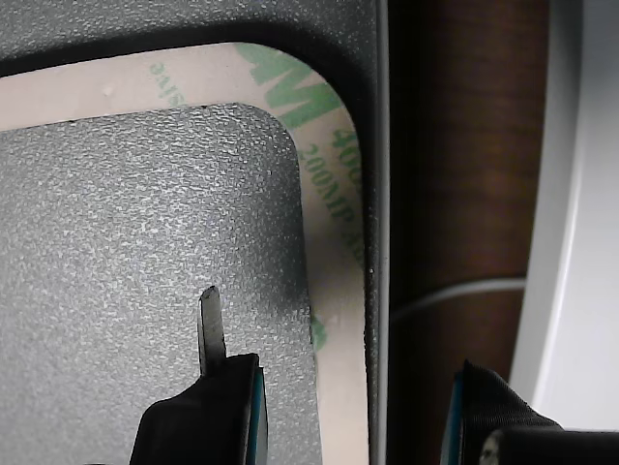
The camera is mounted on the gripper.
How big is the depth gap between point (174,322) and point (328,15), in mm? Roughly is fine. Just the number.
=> 33
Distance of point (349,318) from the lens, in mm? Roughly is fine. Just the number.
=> 136
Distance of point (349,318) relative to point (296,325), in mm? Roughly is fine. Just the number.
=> 12
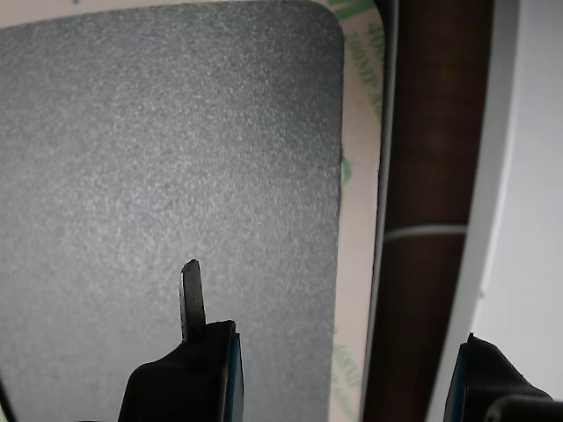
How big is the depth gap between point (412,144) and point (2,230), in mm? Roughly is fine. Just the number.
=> 263
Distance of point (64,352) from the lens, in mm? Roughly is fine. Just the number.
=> 208
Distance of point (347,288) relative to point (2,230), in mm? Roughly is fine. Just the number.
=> 120
